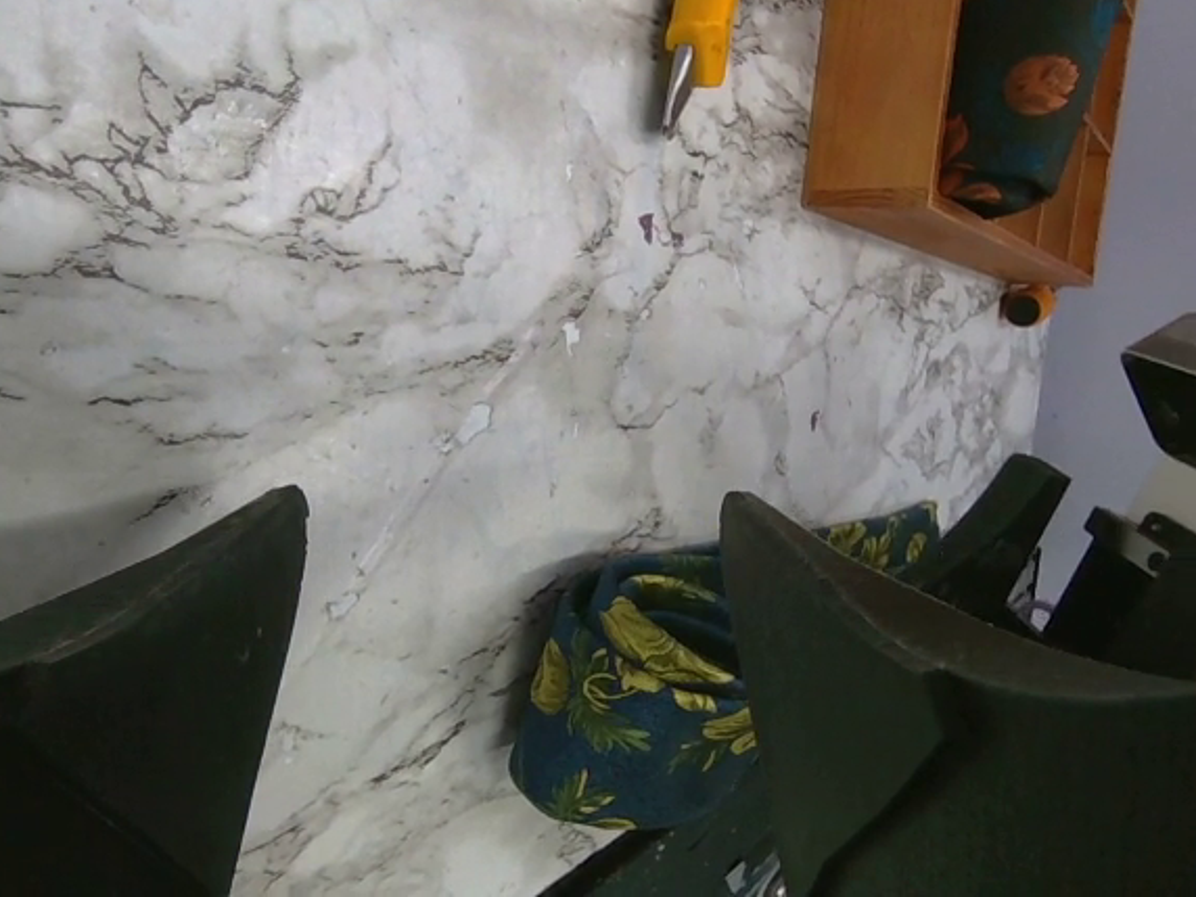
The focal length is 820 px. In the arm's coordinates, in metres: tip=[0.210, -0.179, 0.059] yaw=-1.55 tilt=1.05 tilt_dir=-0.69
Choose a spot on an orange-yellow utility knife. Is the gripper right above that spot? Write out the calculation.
Orange-yellow utility knife: at (697, 44)
Going straight down, the gripper lands at: (353, 467)
Error right in the image ≈ 0.105 m
Error up in the image ≈ 0.106 m
Image right, in the arm's axes = (cos(yaw), sin(yaw)) = (cos(-1.55), sin(-1.55)) = (0.021, -1.000)
Image up, in the arm's axes = (-sin(yaw), cos(yaw)) = (1.000, 0.021)
Move = error right · image right + error up · image up = 0.105 · (0.021, -1.000) + 0.106 · (1.000, 0.021) = (0.108, -0.103) m
Target = tip + move = (0.210, -0.179) + (0.108, -0.103) = (0.318, -0.282) m
Distance to move = √(0.108² + (-0.103)²) = 0.149 m
Lined up (within 0.02 m)? 0.149 ≥ 0.02, so no
